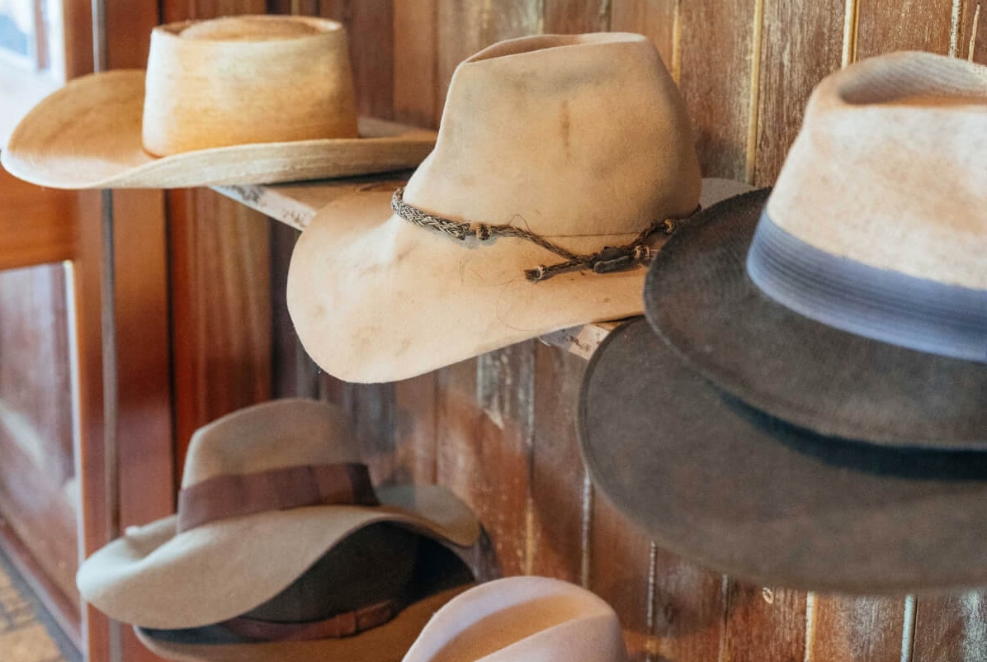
camera to the hat crown at (x=562, y=139) distance pls
=> Looks like 98.8 cm.
Tell me how far into the scene pixel (x=437, y=28) sits, measured from the camera.
=> 148.6 cm from the camera.
What's the spatial distance between the wooden shelf at (x=328, y=191) and the hat brim at (x=433, y=290)?
=> Close to 30.3 cm.
Depth ordering question: the cream felt hat at (x=521, y=205) in front of pixel (x=58, y=357) relative to the camera? Write 1 for yes and 0 for no.
=> 1
Measure how far the hat crown at (x=562, y=139) and the cream felt hat at (x=521, y=205) are from each other.
=> Just about 4.8 cm.
Depth-wise, the wooden shelf or the hat brim at (x=433, y=290): which comes first?
=> Looks like the hat brim.
Pixel (x=229, y=2) is how far from the camera?
=> Maybe 163.1 cm.
